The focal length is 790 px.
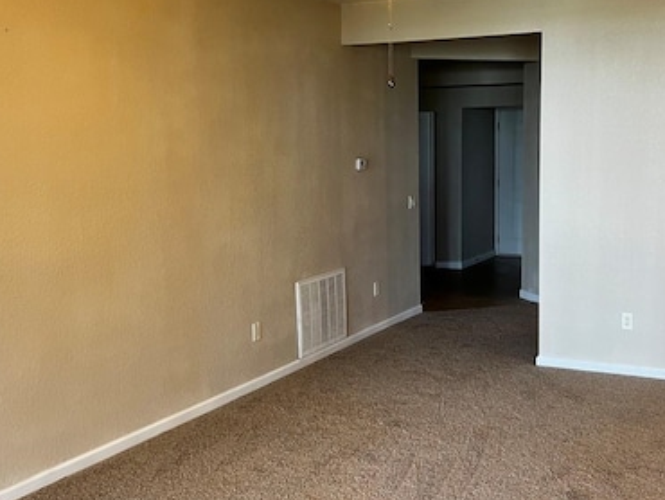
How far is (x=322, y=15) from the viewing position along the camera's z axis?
554 centimetres

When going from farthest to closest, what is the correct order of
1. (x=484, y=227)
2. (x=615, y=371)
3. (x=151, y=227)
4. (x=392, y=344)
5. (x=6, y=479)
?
(x=484, y=227)
(x=392, y=344)
(x=615, y=371)
(x=151, y=227)
(x=6, y=479)

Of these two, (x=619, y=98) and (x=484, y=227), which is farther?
(x=484, y=227)

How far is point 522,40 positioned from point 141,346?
3943 millimetres

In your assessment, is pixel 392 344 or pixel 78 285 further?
pixel 392 344

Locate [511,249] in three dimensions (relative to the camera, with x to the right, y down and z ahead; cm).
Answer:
(241, -1, 1049)

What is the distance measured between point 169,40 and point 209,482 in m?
2.24

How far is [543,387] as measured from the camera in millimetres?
4795

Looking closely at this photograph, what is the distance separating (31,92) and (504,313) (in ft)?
14.9

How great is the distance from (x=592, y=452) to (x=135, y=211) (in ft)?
8.41

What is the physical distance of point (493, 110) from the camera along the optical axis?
33.7 ft

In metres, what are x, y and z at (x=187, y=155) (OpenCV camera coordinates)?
(-0.78, -0.52, 4.43)

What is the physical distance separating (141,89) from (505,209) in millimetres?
7209

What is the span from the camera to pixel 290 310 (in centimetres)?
533

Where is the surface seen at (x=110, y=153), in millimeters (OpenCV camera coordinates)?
(-1062, -466, 3958)

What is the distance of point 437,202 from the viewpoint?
30.9ft

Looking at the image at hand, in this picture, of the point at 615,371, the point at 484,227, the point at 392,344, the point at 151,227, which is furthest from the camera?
the point at 484,227

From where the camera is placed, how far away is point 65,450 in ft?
12.5

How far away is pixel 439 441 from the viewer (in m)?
4.01

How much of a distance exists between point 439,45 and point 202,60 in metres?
2.56

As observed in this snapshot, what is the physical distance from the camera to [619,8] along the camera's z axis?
476cm

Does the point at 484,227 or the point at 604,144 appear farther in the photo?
the point at 484,227

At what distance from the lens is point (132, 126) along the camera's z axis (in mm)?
4074
